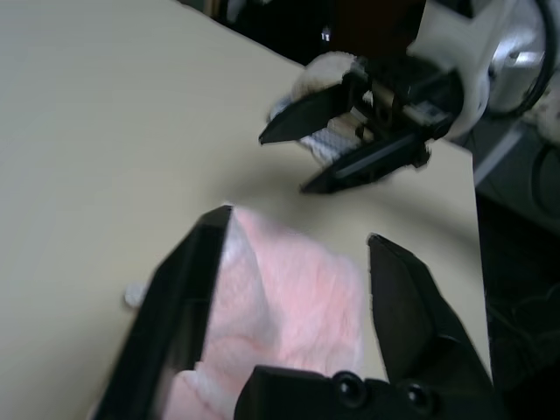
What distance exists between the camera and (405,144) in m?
0.19

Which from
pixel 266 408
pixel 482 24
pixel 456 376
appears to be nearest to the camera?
pixel 266 408

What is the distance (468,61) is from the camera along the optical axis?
0.20 meters

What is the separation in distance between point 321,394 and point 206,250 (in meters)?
0.05

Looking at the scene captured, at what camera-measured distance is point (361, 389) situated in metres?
0.06

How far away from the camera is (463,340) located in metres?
0.08

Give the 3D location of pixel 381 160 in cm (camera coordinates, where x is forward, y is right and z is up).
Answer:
(19.0, 5.6, 2.8)

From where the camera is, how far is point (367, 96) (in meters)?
0.23

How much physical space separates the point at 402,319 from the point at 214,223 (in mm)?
60

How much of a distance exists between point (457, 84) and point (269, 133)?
0.388 ft

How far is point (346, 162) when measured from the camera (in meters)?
0.19

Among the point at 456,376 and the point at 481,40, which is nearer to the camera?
the point at 456,376

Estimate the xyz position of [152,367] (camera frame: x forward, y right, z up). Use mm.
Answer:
(61, -23, -28)

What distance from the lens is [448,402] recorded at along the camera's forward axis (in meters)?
0.06

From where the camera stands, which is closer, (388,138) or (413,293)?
(413,293)

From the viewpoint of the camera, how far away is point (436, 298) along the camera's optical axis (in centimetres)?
8.9

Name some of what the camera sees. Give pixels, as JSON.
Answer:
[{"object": "cream towel", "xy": [319, 75]}]
